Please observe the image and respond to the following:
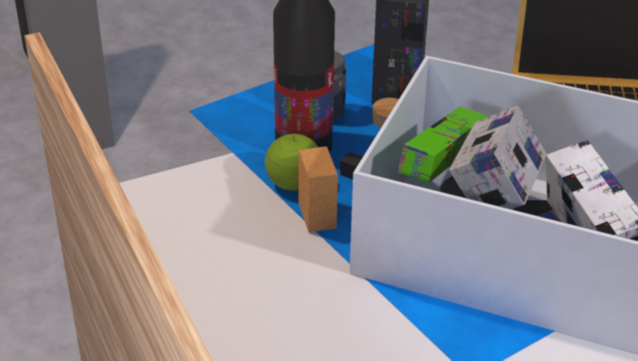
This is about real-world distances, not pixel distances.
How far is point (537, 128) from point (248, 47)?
2060 mm

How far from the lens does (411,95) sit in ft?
5.17

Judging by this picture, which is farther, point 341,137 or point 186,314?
point 341,137

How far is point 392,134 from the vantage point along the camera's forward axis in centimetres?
152.6

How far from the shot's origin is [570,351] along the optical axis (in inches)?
55.24

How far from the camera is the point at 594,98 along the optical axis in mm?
1556

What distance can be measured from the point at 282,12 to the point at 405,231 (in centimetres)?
36.7

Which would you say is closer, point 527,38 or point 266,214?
point 266,214

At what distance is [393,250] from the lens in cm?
145.5

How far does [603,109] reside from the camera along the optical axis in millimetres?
1560

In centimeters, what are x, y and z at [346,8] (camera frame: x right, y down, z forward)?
(9.2, -57.6, 378.1)

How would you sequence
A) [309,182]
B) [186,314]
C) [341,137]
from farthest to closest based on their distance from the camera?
[341,137]
[309,182]
[186,314]

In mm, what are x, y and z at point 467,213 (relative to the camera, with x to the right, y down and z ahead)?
(181, 41, 1374)

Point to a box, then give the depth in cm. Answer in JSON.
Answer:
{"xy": [317, 189], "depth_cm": 153.1}

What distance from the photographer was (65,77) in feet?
9.71

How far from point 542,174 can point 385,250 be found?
1.087 ft

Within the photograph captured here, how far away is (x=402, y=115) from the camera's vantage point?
1.55m

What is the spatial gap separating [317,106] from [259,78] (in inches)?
71.32
